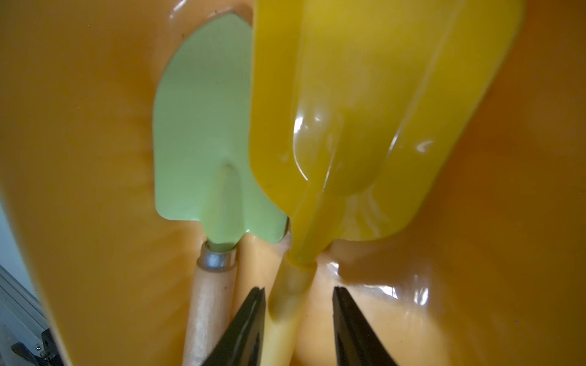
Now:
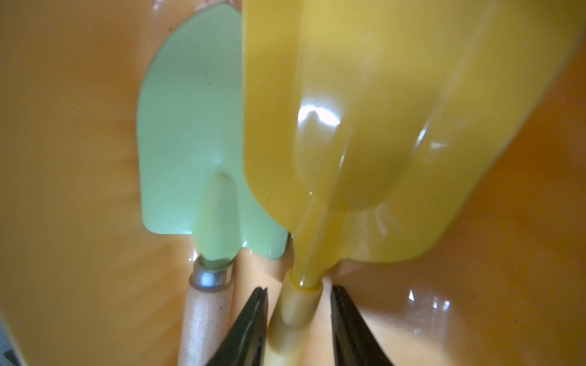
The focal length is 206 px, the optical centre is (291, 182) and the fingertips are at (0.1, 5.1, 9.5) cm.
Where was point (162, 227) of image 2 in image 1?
[173, 214]
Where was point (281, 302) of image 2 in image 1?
[280, 276]
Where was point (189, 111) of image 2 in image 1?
[199, 109]
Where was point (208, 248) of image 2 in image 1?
[215, 233]
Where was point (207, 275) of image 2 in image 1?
[214, 257]
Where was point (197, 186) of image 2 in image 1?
[205, 176]
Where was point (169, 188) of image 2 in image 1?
[179, 178]
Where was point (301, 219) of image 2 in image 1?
[298, 203]
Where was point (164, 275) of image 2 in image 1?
[174, 258]
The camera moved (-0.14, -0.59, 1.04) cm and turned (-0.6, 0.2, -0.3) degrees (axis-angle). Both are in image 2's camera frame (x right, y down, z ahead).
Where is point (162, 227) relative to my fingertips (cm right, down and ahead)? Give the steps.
Same point in image 1: (173, 214)
Lens distortion: small
Without the rotation = (173, 214) rotated by (0.6, -0.2, 0.3) degrees = (172, 211)
Parallax in y = 211 - 227 = -16 px
Pixels from centre = 211 - 182 = 29 px
Depth = (focal length * move down - pixels from centre * move ahead) / parallax = (206 * (-0.59) - 29 * 1.04) / (-16) = (-121.54 - 30.16) / (-16) = -151.7 / (-16) = 9.5 cm
Right of the camera = (x - centre x) * depth / focal length = (162 - 291) * 9.5 / 206 = -5.9 cm
Down from the camera = (y - centre y) * depth / focal length = (227 - 182) * 9.5 / 206 = 2.1 cm
From the fingertips = (right, down, depth) - fingertips = (-5.9, 2.1, 9.5) - (0.1, 5.1, 9.5) = (-6.0, -3.0, 0.0) cm
Between the fingers? no
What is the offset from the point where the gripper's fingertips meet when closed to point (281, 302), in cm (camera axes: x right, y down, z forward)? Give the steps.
Same point in image 1: (280, 276)
Lens distortion: small
Without the rotation = (280, 276) rotated by (0.6, -0.2, 0.3) degrees = (279, 273)
Parallax in y = 273 - 302 = -29 px
Pixels from centre = 273 - 182 = 91 px
Depth = (focal length * move down - pixels from centre * move ahead) / parallax = (206 * (-0.59) - 91 * 1.04) / (-29) = (-121.54 - 94.64) / (-29) = -216.18 / (-29) = 7.5 cm
Right of the camera ≈ -0.4 cm
Down from the camera ≈ 4.1 cm
From the fingertips = (right, down, depth) - fingertips = (-0.4, 4.1, 7.5) - (0.1, 5.1, 9.5) = (-0.5, -1.0, -2.0) cm
Between the fingers? maybe
